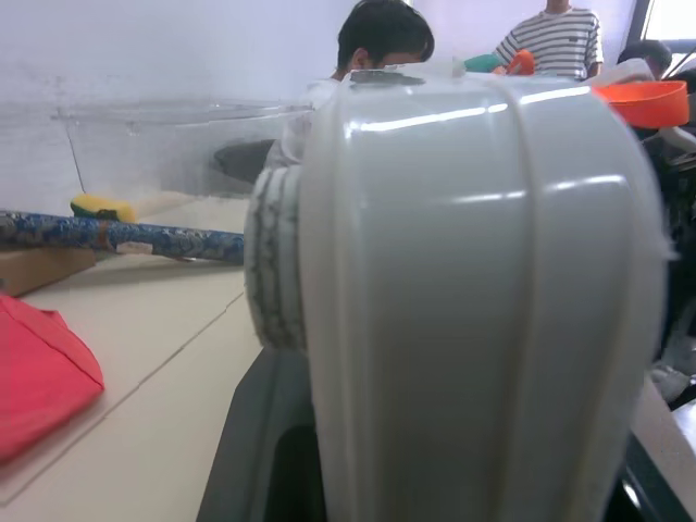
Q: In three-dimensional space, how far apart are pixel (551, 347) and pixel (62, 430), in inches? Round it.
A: 13 inches.
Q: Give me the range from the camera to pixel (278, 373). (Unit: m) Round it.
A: 0.06 meters.
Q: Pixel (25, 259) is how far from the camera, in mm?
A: 446 millimeters.
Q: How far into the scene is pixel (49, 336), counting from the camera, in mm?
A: 357 millimeters.
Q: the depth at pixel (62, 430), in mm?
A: 285 millimeters.
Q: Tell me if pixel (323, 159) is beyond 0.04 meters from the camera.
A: Yes.
